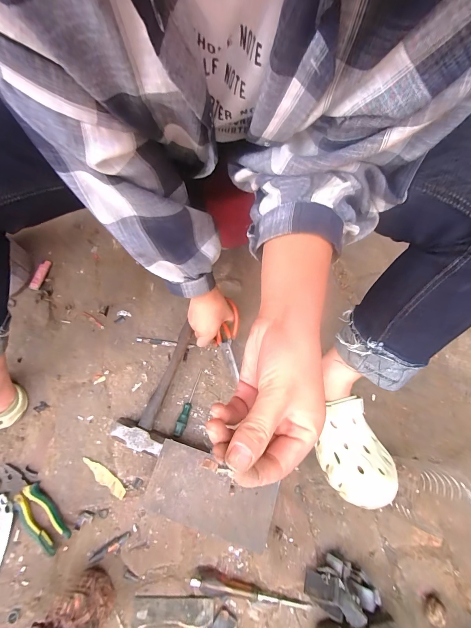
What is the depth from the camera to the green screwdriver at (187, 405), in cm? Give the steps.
Opposite edges: (199, 370), (176, 439)
True size parallel to the image plane ≈ 15.0 cm
Apparent size = √((199 − 176)² + (439 − 370)²) = 73 px
Focal length ≈ 290 px
Distance from the camera = focal length × true size ÷ apparent size = 290 × 15.0 ÷ 73 = 59.6 cm
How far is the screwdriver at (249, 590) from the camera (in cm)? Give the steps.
Opposite edges: (196, 567), (308, 609)
True size parallel to the image plane ≈ 20.1 cm
Apparent size = √((308 − 196)² + (609 − 567)²) = 120 px
Distance from the camera = focal length × true size ÷ apparent size = 290 × 20.1 ÷ 120 = 48.6 cm
